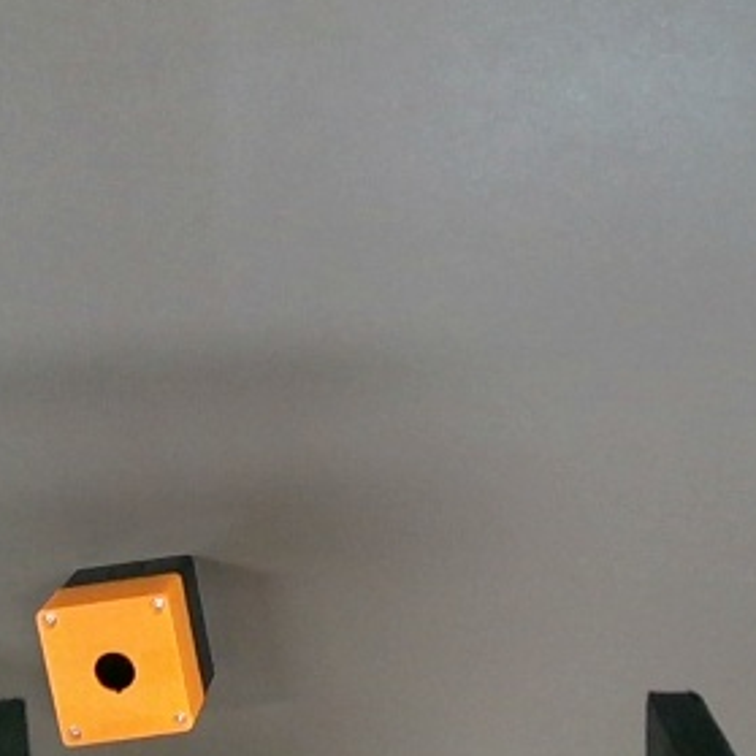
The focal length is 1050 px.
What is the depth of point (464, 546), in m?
0.604
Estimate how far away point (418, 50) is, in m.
0.568
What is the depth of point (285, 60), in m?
0.570
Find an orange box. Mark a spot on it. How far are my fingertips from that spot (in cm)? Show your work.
Where the fingertips would meet: pixel (338, 713), depth ≈ 16.4 cm
Orange box: pixel (120, 632), depth ≈ 55.0 cm
Ahead = object depth − fingertip depth = 55.0 − 16.4 = 38.6 cm
Right of the fingertips ≈ -14.0 cm
Down from the fingertips ≈ 9.8 cm
Straight-line distance = √(ahead² + right² + down²) = √(38.6² + (-14.0)² + 9.8²) = 42.2 cm
